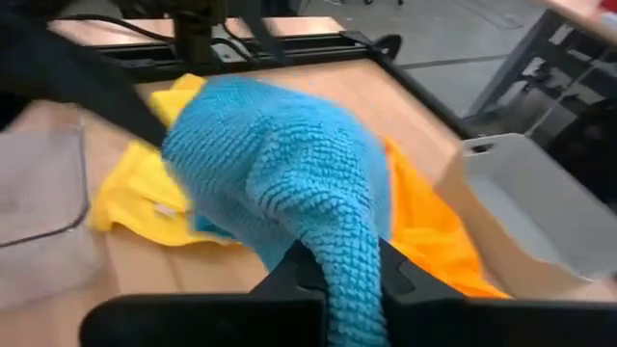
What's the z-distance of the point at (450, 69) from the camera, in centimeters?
274.0 cm.

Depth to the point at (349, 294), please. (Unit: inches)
2.4 in.

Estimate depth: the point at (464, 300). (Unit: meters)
0.038 m.

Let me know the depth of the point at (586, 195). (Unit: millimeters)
383 mm.

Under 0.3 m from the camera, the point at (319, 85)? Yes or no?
No.

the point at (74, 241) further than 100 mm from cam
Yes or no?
Yes.

